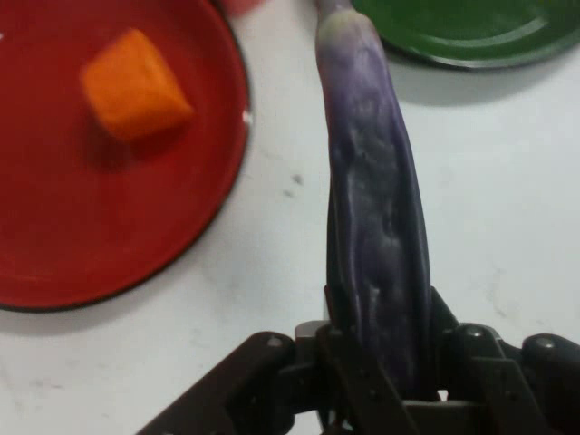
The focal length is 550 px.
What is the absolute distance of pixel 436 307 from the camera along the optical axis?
159mm

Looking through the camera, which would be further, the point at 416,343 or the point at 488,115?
the point at 488,115

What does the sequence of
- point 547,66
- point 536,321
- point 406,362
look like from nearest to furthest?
point 406,362
point 536,321
point 547,66

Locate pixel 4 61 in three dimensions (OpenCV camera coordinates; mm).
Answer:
(-203, -110, 391)

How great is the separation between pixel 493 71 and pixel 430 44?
4.6 centimetres

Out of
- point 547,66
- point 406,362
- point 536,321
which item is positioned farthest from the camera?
point 547,66

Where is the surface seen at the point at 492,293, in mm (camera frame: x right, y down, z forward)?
(127, 48, 346)

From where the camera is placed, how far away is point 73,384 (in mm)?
351

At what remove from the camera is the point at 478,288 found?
34.7cm

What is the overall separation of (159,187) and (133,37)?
0.096 metres

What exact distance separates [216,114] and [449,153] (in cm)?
15.8

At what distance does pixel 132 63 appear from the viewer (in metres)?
0.327

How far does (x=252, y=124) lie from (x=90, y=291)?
0.496 feet

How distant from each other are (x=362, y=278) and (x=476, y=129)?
246 millimetres

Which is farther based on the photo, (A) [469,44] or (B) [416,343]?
(A) [469,44]

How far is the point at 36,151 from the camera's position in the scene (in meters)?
0.379

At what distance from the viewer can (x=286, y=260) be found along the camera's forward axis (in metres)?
0.359

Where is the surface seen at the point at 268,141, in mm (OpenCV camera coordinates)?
(-15, -52, 375)

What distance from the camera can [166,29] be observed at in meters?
0.389

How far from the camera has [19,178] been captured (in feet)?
1.234

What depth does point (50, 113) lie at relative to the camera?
0.384 m

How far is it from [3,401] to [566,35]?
0.434m

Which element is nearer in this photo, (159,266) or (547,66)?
(159,266)
